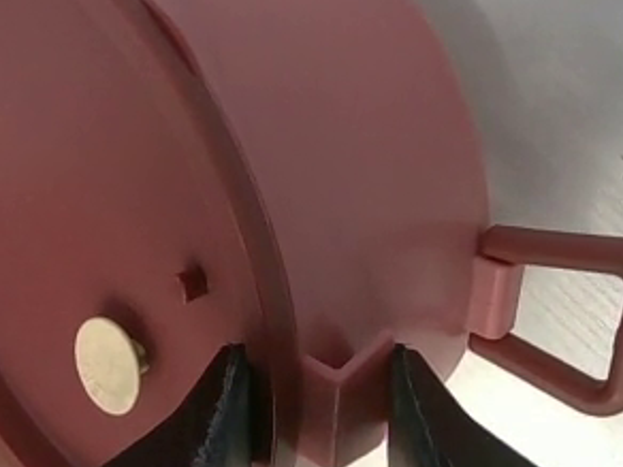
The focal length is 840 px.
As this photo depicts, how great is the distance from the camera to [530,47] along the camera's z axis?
0.613ft

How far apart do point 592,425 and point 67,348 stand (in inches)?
5.10

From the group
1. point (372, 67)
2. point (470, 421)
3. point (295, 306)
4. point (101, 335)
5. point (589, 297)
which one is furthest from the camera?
point (589, 297)

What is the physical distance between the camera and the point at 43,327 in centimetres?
19.5

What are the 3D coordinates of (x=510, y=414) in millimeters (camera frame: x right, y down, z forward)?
(53, 48, 219)

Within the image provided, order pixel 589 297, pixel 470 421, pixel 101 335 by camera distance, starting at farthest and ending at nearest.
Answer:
pixel 589 297 → pixel 101 335 → pixel 470 421

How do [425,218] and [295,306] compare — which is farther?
[425,218]

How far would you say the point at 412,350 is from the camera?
0.144 m

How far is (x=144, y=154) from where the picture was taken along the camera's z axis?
0.487ft

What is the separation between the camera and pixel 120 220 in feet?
0.523

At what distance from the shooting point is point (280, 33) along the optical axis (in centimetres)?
14.0

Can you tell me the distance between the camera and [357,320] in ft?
0.455

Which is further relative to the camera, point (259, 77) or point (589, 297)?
point (589, 297)

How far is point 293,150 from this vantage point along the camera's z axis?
131mm

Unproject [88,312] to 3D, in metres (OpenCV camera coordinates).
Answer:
(-0.047, 0.017, 0.178)

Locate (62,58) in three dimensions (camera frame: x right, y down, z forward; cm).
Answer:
(-4.6, -3.2, 15.7)

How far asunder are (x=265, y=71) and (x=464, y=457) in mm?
69

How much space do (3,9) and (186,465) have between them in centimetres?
11.1

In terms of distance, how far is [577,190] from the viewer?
0.628ft

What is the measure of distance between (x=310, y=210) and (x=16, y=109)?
0.077m

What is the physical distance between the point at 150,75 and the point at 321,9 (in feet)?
0.127

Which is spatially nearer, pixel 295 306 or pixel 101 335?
pixel 295 306
